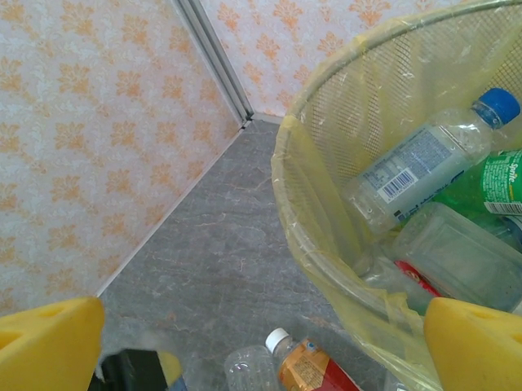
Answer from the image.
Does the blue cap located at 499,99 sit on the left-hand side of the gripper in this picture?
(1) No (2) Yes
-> 1
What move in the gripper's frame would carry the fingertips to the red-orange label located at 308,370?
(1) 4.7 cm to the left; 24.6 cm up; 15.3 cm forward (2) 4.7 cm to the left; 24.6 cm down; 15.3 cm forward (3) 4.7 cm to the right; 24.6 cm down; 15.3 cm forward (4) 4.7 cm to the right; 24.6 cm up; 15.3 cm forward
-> 3
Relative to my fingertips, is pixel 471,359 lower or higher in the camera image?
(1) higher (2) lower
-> 2
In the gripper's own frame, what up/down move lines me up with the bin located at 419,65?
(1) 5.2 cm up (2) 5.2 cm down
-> 1
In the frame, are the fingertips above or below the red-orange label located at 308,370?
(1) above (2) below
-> 1
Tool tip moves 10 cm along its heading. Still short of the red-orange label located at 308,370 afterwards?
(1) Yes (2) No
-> 1
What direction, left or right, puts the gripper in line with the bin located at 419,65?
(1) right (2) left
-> 1
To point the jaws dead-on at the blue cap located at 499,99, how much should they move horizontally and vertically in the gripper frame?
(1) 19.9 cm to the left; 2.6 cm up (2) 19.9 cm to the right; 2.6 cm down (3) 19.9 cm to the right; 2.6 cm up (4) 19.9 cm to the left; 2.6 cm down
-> 3
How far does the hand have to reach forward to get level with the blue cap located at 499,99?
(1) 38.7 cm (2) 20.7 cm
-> 2
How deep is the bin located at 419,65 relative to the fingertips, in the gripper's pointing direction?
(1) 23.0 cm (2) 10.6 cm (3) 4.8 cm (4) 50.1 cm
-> 1
